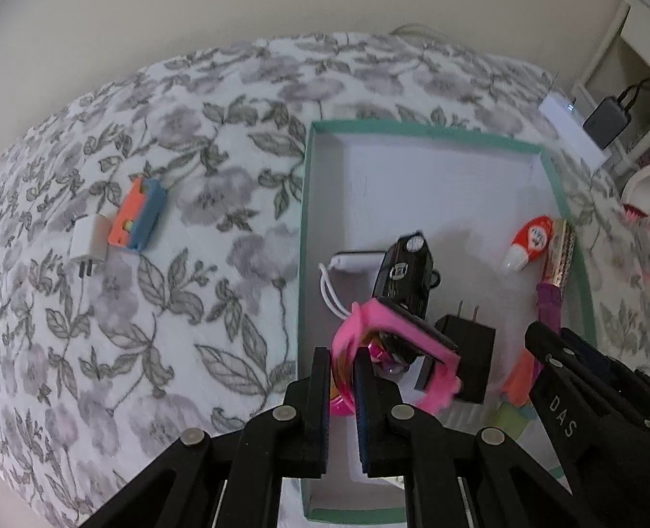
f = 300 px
the white charger at 353,260 distance from lens: 18.0 cm
the white plug at 89,243 observed depth: 20.9 cm
farther-by the teal-rimmed box at 307,191 vs the pink watch at 386,325: 11.1 cm
camera range to the spot at 210,62: 32.7 cm
the spot at 295,302 depth from viewpoint: 20.9 cm
the orange-and-blue block at 139,215 camera depth: 22.1 cm
the white charger at 353,260 → the pink watch at 386,325 length: 7.2 cm
sensor-to-spot at 436,317 distance: 19.8 cm
